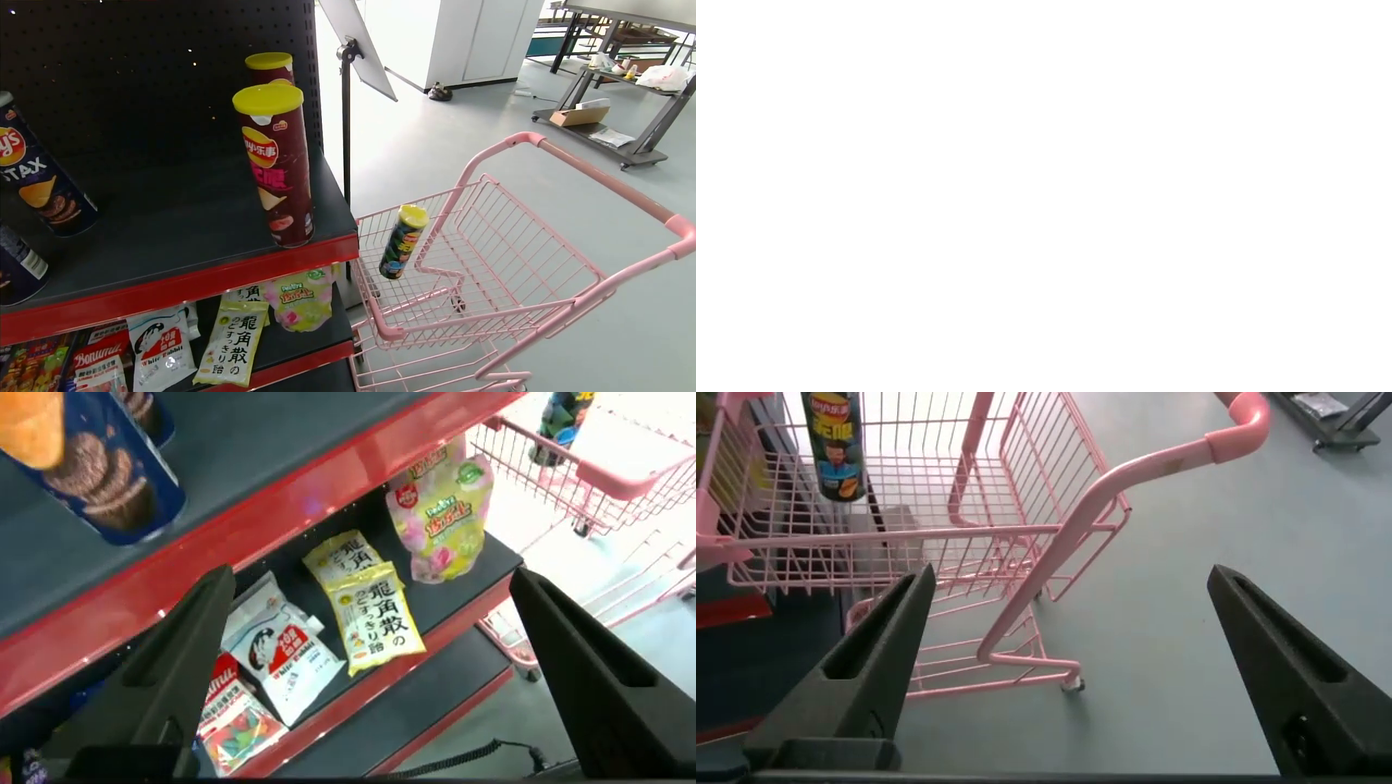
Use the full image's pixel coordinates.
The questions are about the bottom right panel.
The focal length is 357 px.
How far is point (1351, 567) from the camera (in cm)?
168.2
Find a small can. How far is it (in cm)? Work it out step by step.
Pixel: (836, 444)
Edges: (813, 448), (860, 444)
Apparent size = sqrt((860 - 813)^2 + (448 - 444)^2) = 47 px
Real size: about 6.0 cm
Depth = focal length * real size / apparent size = 357 * 6.0 / 47 = 45.6 cm
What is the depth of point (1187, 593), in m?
1.399
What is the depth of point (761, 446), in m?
0.539
